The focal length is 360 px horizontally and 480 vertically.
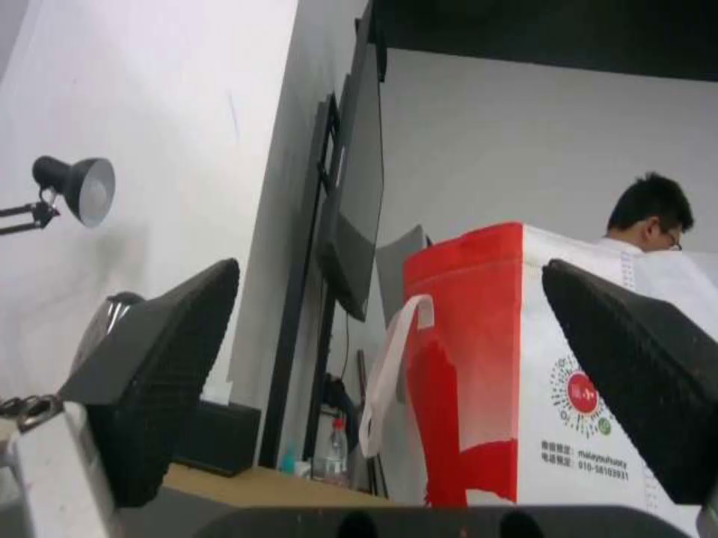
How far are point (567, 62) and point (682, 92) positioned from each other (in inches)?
34.29

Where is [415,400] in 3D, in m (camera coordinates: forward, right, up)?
(0.345, 0.055, -0.097)

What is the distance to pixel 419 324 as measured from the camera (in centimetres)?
34.7

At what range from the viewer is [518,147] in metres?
2.876

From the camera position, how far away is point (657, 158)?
2.737m

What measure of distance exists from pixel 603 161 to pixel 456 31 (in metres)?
1.399

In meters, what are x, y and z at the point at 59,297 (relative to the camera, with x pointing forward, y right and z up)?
(0.995, -0.823, -0.069)

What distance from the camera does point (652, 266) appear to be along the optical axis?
279 millimetres

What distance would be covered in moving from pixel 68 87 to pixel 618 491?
1399 mm

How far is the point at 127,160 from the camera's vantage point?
1.000 m

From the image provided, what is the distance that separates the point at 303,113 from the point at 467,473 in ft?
3.355

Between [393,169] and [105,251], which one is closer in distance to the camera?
[105,251]

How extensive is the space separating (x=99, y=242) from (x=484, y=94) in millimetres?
2840

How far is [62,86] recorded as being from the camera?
3.464 feet

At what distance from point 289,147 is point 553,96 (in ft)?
8.741

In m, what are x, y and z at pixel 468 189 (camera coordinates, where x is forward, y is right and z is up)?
(2.868, 0.876, 0.450)

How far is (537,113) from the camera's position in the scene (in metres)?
2.902

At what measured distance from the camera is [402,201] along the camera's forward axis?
292.1 cm

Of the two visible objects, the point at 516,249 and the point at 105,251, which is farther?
the point at 105,251

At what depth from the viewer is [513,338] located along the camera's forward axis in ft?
0.908

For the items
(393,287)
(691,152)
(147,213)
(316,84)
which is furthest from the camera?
(691,152)

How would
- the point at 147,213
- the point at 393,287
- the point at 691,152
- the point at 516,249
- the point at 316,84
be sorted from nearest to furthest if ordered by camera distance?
the point at 516,249 → the point at 147,213 → the point at 316,84 → the point at 393,287 → the point at 691,152
